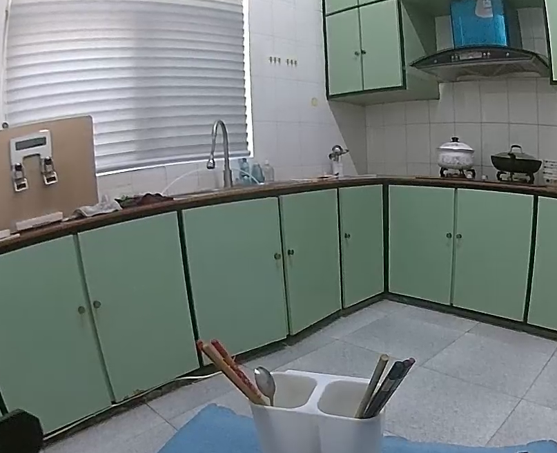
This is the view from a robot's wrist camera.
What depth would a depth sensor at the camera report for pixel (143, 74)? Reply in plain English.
The distance from the camera to pixel (143, 74) is 2.08m.
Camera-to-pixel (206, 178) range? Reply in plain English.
The range from the camera to pixel (206, 178) is 2.33m.
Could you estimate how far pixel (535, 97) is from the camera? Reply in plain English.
The photo places pixel (535, 97) at a depth of 2.25m.
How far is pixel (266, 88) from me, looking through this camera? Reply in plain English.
From the viewpoint of this photo, pixel (266, 88) is 2.60m away.
